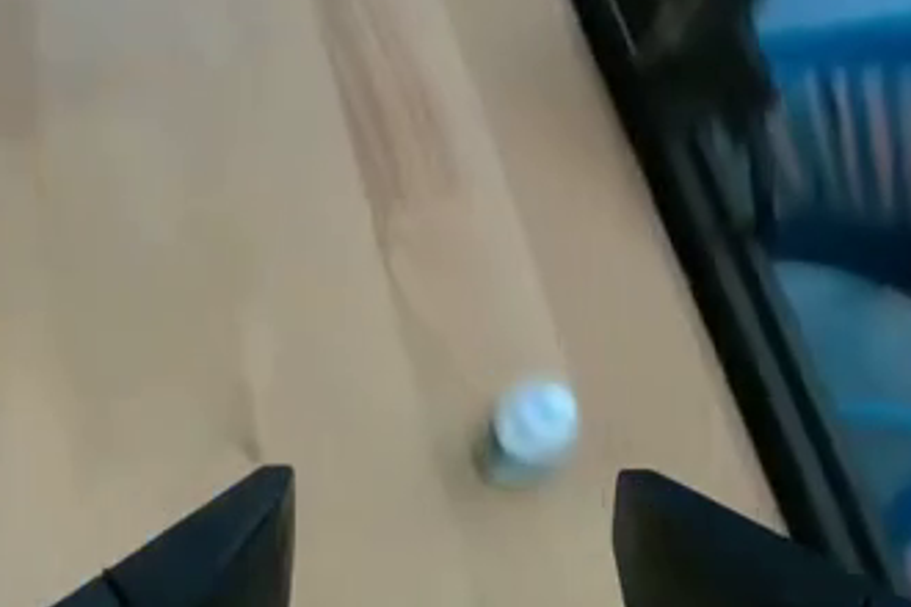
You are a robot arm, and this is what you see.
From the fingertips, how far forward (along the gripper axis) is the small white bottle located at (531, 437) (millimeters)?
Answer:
roughly 105 mm
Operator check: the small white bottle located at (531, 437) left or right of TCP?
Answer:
right
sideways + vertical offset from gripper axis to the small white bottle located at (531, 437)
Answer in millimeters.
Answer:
29 mm to the right, 40 mm down
